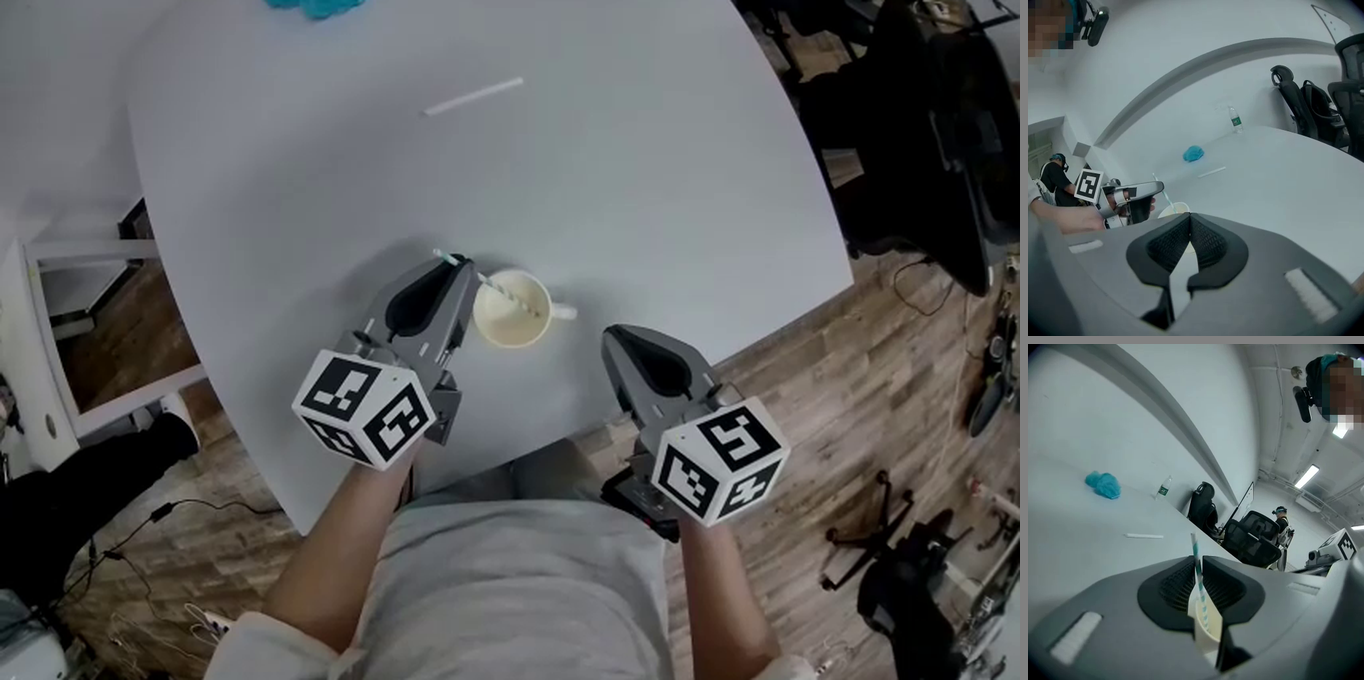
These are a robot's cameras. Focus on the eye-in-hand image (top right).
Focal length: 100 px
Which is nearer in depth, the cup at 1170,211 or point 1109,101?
The cup at 1170,211
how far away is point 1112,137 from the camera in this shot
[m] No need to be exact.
1.06 m
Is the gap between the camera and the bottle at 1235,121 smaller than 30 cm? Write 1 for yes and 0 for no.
0
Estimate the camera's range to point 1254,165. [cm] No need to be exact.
33 cm
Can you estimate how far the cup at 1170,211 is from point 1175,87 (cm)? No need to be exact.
110 cm
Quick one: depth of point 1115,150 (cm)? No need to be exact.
115 cm
